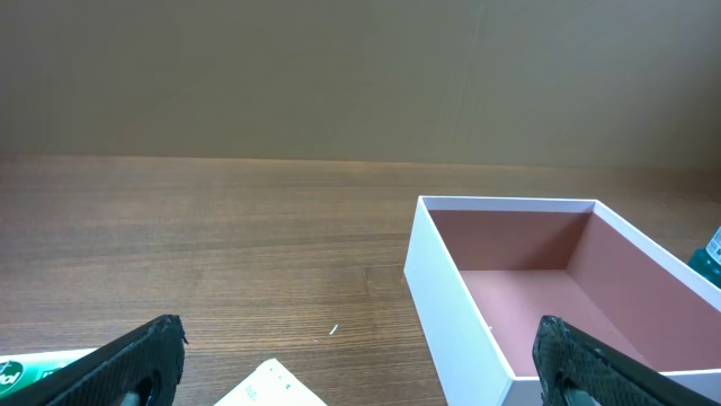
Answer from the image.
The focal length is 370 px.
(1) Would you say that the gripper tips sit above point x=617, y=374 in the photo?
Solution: Yes.
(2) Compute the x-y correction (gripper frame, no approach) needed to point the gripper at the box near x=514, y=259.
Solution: Right by 16.7 cm / down by 15.8 cm.
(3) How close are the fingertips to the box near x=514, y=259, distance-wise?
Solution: 34.7 cm.
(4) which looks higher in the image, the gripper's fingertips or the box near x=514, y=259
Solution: The box near x=514, y=259.
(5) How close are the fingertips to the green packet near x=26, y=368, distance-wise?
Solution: 26.3 cm.
